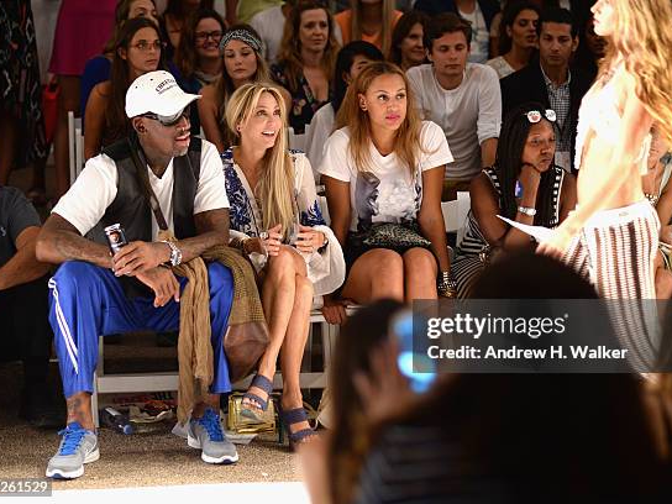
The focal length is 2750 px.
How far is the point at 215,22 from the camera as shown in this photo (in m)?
12.3

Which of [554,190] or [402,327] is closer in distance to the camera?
[402,327]

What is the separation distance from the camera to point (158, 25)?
1190cm

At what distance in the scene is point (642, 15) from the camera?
263 inches

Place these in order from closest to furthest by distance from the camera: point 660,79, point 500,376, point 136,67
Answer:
point 500,376 < point 660,79 < point 136,67

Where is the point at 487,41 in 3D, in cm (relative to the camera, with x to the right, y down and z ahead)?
(77, -107, 1392)

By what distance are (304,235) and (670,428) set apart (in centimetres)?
627

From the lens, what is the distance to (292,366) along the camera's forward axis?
9188 mm

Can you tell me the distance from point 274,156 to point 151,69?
1.34 metres

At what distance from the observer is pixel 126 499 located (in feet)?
25.8

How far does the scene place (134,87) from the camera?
934 centimetres

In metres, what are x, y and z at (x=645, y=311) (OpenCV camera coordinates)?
(0.74, 0.14, 6.58)

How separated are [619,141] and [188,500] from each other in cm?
180

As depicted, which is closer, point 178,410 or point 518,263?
point 518,263

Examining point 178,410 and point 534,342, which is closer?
point 534,342

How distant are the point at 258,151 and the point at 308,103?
2235 millimetres

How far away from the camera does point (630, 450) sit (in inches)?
114

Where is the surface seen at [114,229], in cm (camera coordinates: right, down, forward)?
(-70, -7, 866)

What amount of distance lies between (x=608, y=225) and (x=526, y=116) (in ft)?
9.35

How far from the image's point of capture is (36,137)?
13.1 metres

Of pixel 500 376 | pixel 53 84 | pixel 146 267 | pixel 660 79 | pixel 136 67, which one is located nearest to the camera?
pixel 500 376

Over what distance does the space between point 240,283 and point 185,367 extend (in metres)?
0.32

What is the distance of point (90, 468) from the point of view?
855 centimetres
